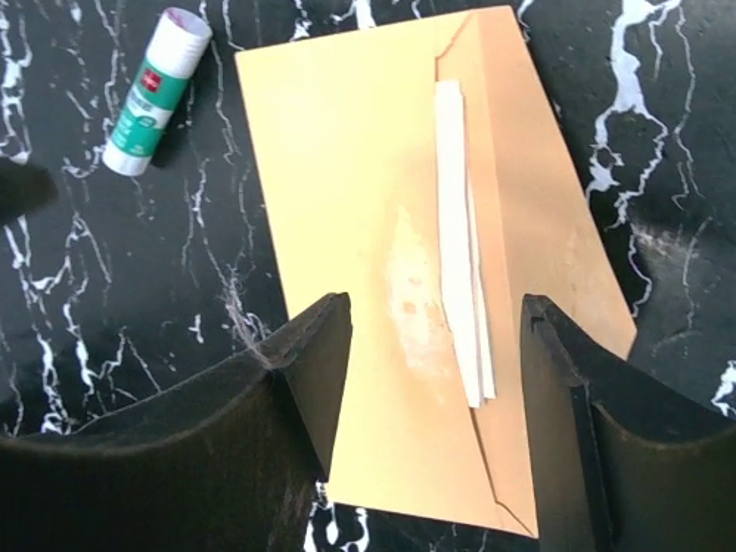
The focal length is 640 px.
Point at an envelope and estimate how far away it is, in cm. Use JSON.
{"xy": [429, 455], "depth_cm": 29.0}
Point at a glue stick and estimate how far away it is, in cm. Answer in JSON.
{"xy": [183, 33], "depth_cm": 26.2}
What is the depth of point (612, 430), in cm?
6.8
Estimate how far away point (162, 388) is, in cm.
35.5
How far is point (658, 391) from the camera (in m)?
0.086
